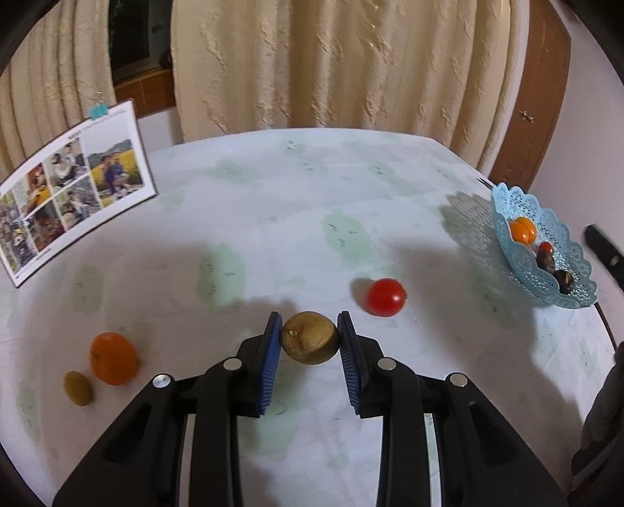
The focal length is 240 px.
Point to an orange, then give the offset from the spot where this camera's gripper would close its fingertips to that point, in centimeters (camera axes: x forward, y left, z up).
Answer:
(114, 358), offset (-2.5, 12.6, -3.0)

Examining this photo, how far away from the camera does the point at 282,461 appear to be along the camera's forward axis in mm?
102

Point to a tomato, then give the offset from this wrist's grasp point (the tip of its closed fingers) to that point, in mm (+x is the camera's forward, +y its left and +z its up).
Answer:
[385, 296], offset (30, -53, 7)

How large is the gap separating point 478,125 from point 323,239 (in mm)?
905

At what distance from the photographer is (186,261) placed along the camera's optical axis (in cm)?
19.7

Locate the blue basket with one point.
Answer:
(562, 296)

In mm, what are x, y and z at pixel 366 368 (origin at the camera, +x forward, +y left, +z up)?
(75, -20, -39)

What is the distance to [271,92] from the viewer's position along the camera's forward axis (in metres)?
0.434

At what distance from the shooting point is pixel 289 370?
14.3cm

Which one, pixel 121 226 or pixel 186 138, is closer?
pixel 121 226

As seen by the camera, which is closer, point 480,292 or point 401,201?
point 480,292

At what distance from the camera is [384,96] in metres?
0.622

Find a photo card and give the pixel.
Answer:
(74,187)

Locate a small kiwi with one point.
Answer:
[78,388]

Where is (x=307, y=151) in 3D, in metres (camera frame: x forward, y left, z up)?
(0.351, 0.003, 0.165)

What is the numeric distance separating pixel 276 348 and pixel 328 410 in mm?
64

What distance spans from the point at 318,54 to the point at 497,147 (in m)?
1.247

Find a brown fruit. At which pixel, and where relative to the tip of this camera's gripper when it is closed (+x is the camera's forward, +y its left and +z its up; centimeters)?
(310,337), offset (-2.7, -0.1, -0.1)

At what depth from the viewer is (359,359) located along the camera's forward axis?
0.080 m

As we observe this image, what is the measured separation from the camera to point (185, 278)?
0.186 meters

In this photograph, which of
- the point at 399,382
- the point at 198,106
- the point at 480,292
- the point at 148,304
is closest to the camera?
the point at 399,382

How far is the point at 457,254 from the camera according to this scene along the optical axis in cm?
22.4

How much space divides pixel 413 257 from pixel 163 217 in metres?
0.272
